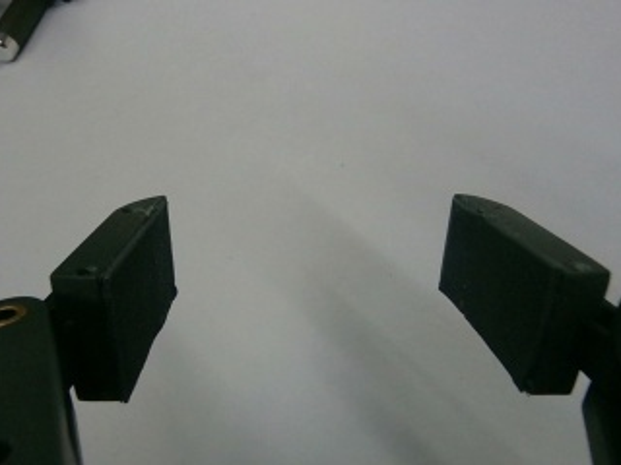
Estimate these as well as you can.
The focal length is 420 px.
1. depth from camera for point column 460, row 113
approx. 20.2 centimeters
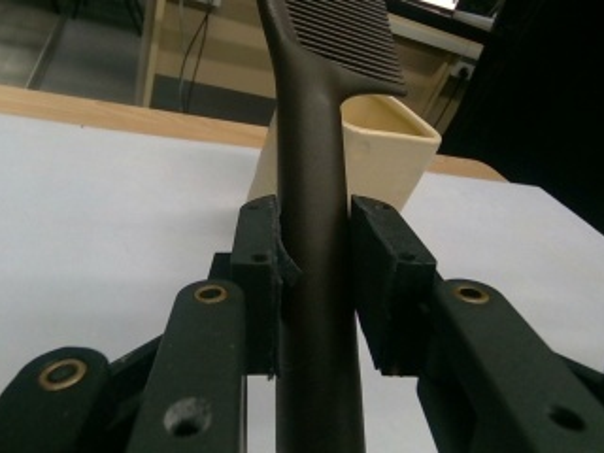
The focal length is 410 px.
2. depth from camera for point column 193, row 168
approx. 33.7 centimeters
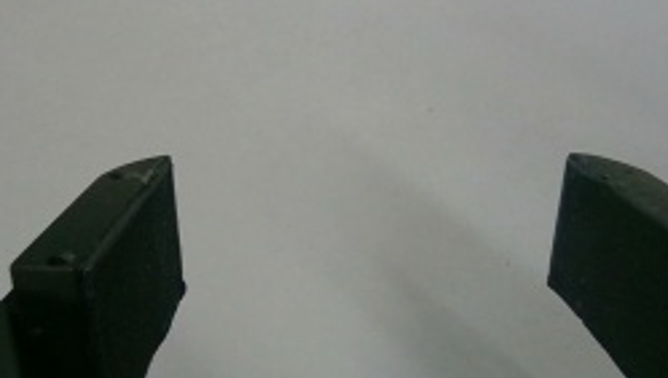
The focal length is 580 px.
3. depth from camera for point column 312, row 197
approx. 18.5 centimeters
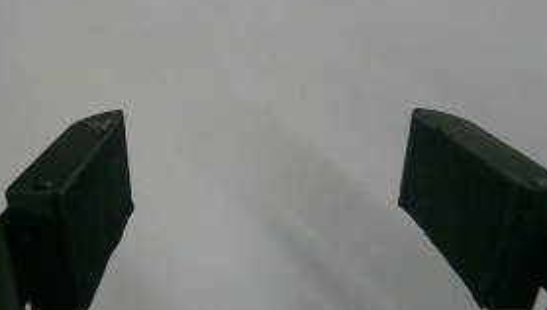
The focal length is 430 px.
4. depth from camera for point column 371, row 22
approx. 22.0 centimeters
